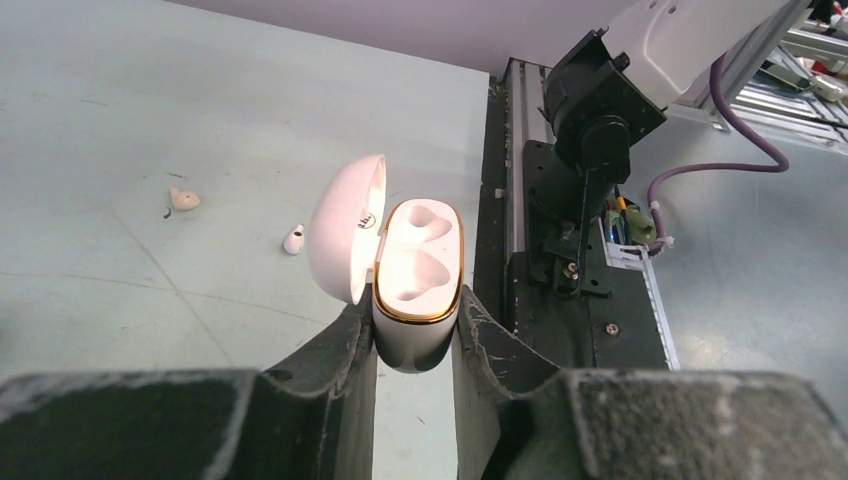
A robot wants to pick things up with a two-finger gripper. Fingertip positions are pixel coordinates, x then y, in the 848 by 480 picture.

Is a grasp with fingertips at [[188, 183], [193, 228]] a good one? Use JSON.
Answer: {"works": false, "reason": "slips"}

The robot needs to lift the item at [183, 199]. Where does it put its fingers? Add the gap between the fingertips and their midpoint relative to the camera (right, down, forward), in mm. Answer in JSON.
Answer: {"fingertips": [[177, 220], [199, 188]], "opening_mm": 38, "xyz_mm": [-194, -30, 348]}

